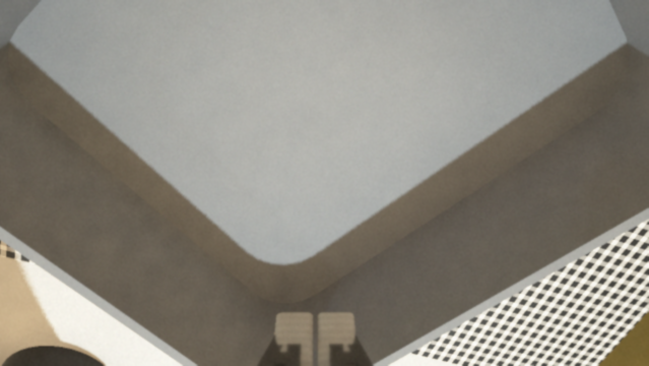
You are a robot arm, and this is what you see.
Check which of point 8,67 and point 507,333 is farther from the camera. Point 507,333
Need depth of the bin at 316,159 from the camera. 10.4 in
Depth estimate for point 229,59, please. 9.2 in
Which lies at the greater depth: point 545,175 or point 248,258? Point 248,258
